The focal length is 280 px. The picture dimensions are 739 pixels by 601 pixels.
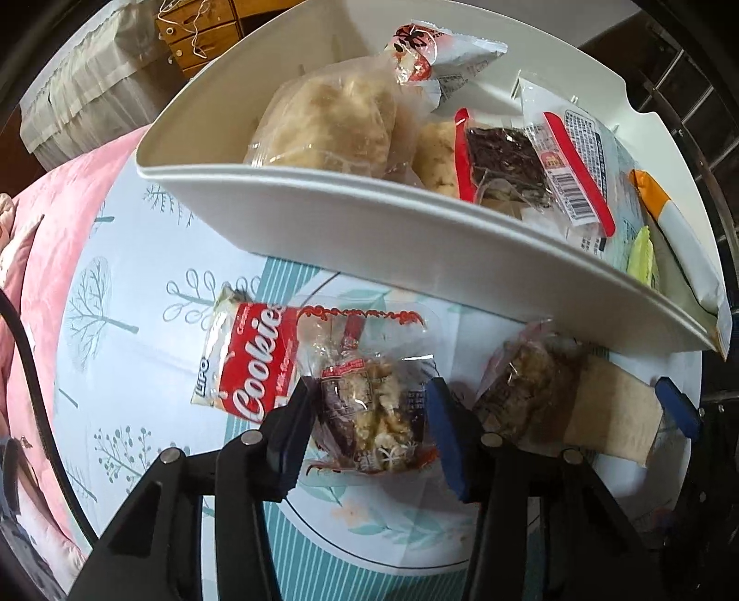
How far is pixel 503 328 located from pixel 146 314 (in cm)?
22.5

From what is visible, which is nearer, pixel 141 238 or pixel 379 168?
pixel 379 168

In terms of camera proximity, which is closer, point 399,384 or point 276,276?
point 399,384

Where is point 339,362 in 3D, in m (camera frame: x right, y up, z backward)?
(-0.011, -0.020, -0.113)

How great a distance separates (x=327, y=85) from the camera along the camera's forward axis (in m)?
0.096

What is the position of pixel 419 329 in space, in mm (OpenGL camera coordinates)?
(26, -8, -143)

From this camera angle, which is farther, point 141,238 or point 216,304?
point 141,238

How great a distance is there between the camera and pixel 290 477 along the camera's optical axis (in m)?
0.070

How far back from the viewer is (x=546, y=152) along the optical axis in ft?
0.397

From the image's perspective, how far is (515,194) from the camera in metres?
0.113

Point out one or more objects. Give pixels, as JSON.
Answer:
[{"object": "clear snack packet", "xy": [370, 416]}]

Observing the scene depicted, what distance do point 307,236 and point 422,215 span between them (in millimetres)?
54

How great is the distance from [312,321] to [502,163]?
117mm

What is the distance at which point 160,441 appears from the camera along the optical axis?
0.432ft

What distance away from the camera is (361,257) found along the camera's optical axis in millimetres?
116

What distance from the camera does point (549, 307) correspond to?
10.5 centimetres

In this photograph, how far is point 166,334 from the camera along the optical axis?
0.147 metres

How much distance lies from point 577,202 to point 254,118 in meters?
0.193
